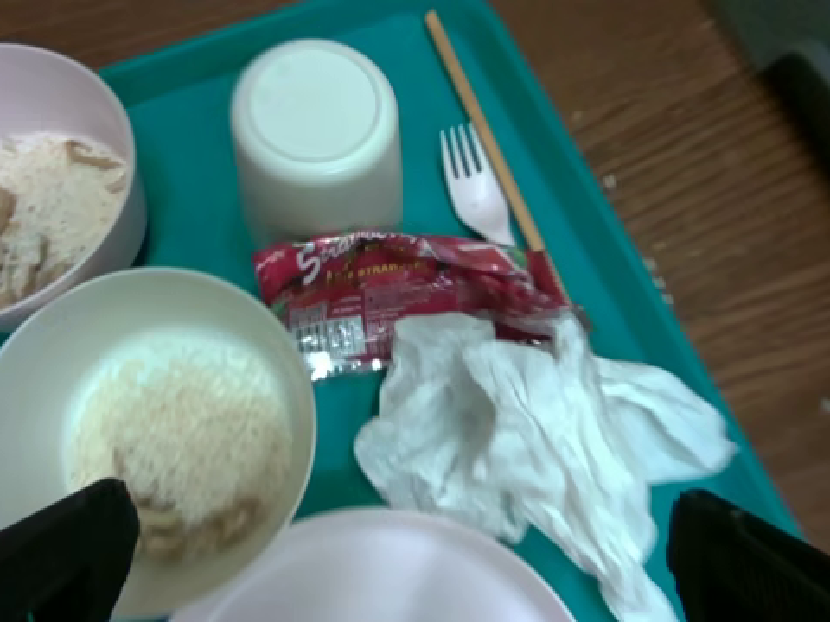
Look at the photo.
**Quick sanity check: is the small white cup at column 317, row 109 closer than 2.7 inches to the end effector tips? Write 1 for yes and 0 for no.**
0

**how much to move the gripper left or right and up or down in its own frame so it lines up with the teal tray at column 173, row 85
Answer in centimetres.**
It's 11.5 centimetres left and 5.2 centimetres up.

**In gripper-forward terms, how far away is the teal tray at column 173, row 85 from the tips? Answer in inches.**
Approx. 9.0 inches.

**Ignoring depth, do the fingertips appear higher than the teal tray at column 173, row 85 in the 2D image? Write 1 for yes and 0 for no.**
0.

